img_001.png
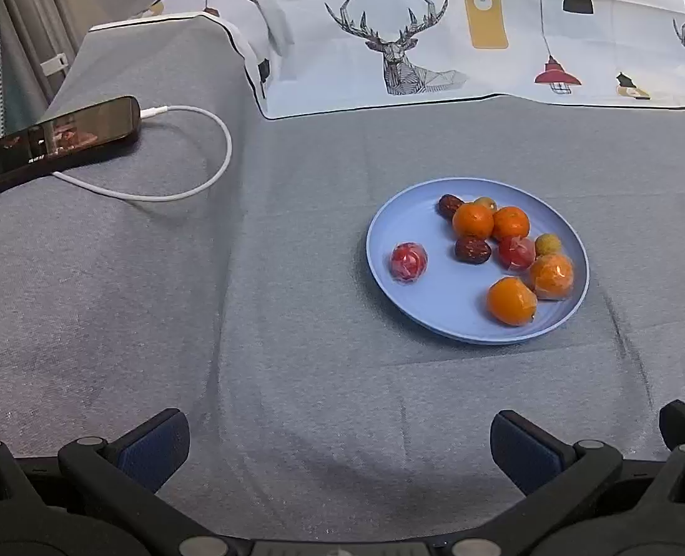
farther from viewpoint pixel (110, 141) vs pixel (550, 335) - pixel (550, 335)
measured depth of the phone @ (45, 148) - 29.4 cm
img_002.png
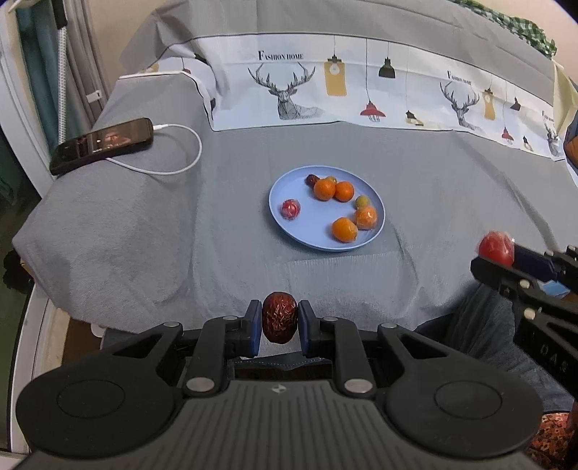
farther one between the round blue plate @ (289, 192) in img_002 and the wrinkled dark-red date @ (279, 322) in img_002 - the round blue plate
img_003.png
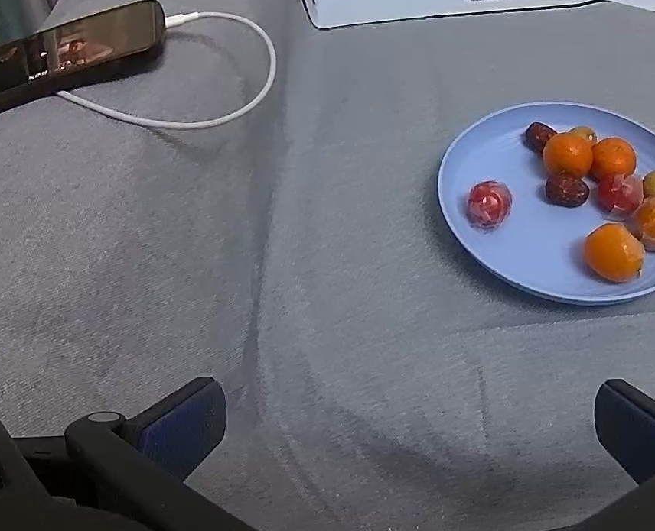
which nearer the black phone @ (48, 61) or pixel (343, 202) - the black phone @ (48, 61)
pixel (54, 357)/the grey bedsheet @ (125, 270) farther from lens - the grey bedsheet @ (125, 270)
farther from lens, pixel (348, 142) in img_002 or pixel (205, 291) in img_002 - pixel (348, 142) in img_002
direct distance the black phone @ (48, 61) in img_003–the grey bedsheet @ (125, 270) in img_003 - 16.0 cm
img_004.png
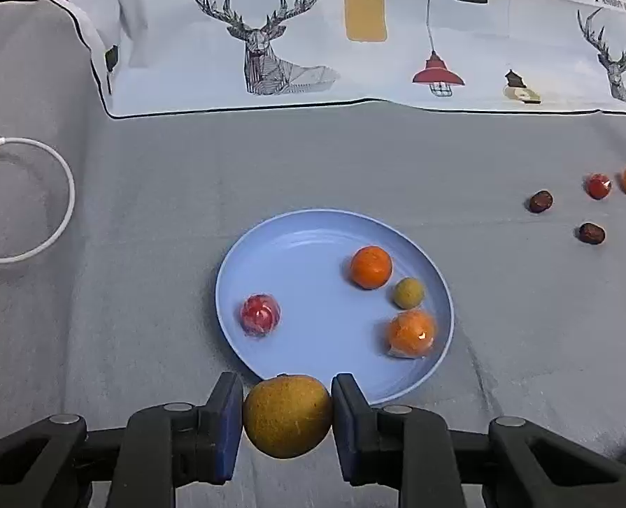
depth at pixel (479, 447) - 9.6 cm
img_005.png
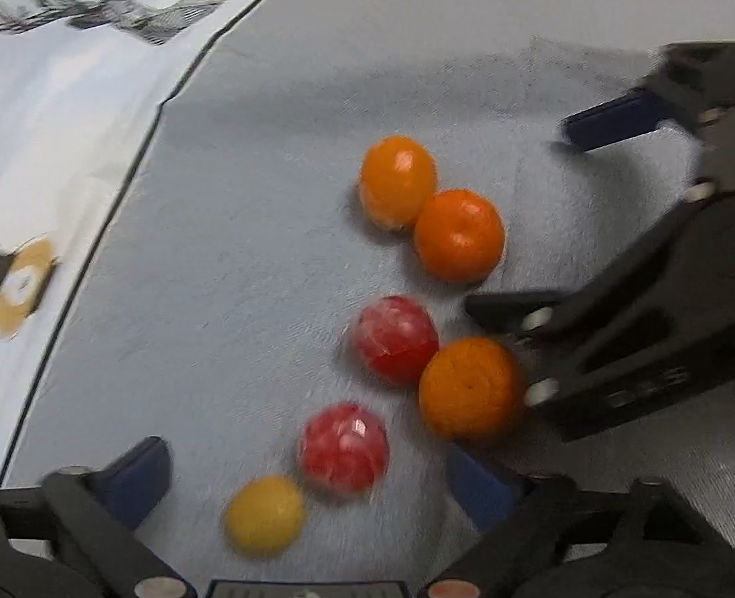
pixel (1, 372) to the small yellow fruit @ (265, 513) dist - 17.0 cm
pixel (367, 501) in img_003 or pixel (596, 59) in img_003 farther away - pixel (596, 59) in img_003
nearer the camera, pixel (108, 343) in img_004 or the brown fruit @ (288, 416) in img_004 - the brown fruit @ (288, 416) in img_004
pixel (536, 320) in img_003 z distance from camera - 34.1 cm
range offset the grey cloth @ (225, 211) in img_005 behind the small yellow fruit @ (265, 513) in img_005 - 8.0 cm
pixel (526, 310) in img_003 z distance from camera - 34.6 cm
